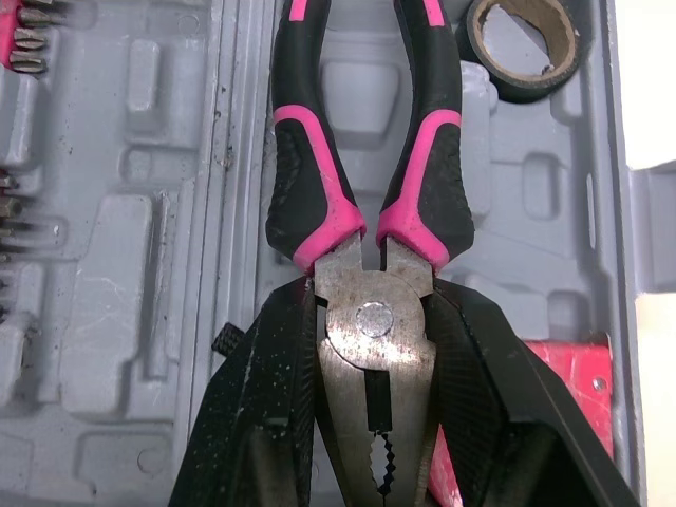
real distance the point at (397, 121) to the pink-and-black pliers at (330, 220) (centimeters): 6
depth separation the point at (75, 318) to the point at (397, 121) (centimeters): 2
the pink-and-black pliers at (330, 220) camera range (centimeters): 9
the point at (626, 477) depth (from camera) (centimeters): 12
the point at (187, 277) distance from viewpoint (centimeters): 12
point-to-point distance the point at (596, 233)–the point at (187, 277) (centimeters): 13
